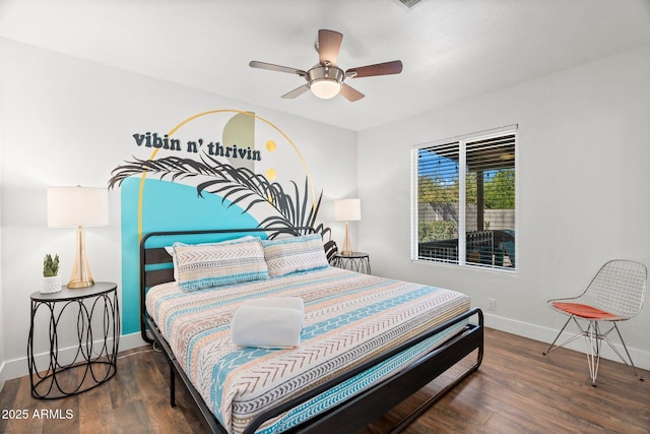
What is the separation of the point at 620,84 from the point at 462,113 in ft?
4.38

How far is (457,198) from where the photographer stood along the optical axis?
3.72 meters

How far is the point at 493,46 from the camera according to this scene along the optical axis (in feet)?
7.93

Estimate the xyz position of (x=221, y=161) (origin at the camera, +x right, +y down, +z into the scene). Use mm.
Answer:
(-1152, -624, 3373)

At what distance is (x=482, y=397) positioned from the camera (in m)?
2.07

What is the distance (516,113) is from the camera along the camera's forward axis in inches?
123

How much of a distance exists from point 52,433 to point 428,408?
7.34ft

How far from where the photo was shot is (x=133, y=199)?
2824 mm

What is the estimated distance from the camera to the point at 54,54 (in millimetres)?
2475

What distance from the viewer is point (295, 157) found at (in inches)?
159

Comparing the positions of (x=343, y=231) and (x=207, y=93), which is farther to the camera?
(x=343, y=231)

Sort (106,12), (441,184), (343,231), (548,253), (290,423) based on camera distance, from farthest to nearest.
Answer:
1. (343,231)
2. (441,184)
3. (548,253)
4. (106,12)
5. (290,423)

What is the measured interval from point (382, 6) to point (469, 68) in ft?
4.18

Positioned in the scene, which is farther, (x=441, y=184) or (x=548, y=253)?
(x=441, y=184)

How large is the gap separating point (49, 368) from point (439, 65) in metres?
4.13

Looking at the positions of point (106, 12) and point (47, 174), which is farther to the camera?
point (47, 174)

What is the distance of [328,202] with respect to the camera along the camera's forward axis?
445cm

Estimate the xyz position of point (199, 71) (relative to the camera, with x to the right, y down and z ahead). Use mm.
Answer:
(-1170, -1354, 2814)

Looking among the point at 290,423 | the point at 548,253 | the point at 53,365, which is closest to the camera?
the point at 290,423

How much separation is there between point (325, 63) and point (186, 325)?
1.95 m

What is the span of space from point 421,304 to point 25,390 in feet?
9.42

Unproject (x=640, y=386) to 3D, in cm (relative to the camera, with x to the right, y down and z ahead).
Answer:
(227, 122, 217)

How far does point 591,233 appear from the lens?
8.84 ft
